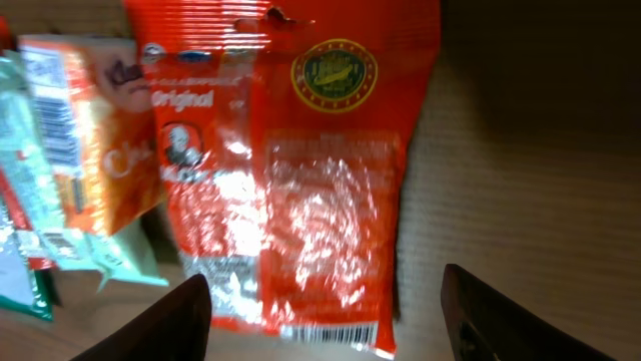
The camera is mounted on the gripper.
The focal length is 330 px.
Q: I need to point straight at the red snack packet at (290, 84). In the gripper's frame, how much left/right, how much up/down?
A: Left: 9 millimetres; up: 54 millimetres.
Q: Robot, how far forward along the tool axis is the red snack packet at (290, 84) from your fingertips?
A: 43 millimetres.
